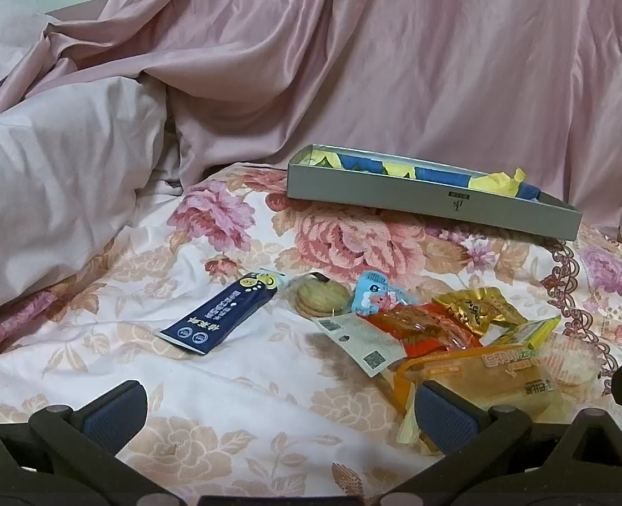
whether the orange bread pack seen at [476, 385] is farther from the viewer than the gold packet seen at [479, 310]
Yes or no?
No.
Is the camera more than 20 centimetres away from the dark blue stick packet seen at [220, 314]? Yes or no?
Yes.
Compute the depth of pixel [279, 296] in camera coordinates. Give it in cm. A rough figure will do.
Approximately 39 centimetres.
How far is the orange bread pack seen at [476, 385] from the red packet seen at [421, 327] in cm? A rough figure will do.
~8 centimetres
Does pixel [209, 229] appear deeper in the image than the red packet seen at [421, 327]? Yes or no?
Yes.
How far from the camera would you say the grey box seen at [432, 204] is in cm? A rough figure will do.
Looks like 42 centimetres.
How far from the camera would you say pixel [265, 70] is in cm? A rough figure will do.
It's about 56 centimetres away.
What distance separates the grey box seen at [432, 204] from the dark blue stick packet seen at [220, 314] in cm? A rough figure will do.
That's roughly 24 centimetres.
